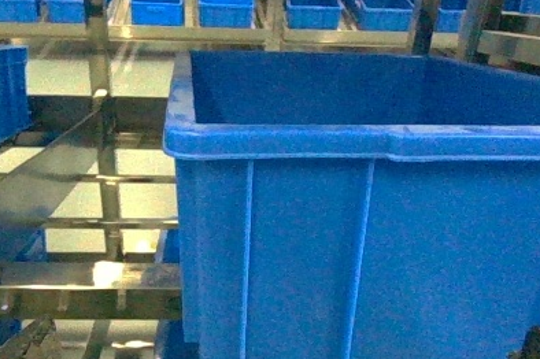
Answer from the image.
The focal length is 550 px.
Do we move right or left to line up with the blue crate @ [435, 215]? Right
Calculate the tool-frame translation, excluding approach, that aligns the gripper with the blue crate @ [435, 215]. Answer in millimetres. 103 millimetres right, then 89 millimetres down
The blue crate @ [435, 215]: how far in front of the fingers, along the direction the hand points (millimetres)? 197 millimetres
